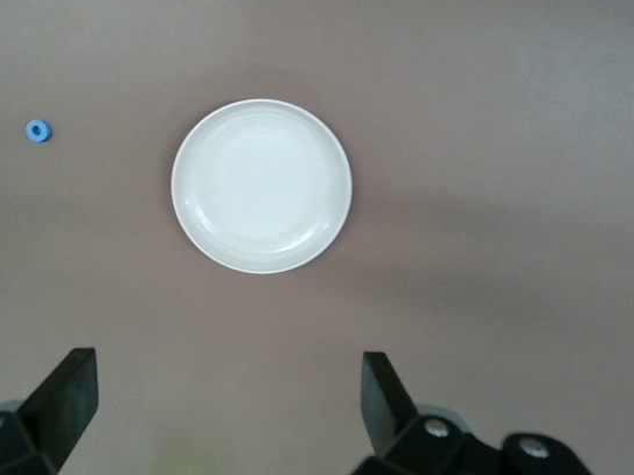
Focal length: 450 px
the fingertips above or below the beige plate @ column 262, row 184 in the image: Below.
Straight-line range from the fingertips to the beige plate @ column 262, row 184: 36 cm.
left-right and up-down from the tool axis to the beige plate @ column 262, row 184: 1 cm right and 3 cm up.
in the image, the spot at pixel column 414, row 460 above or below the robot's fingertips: Below.
